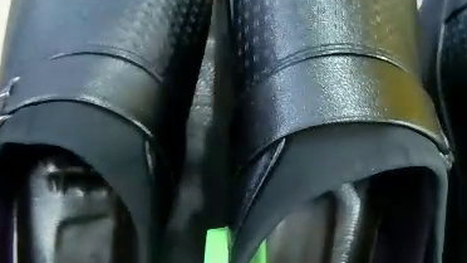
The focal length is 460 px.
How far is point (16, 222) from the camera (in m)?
0.177
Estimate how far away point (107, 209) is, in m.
0.199
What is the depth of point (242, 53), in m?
0.144
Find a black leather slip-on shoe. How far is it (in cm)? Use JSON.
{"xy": [340, 147], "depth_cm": 11.1}
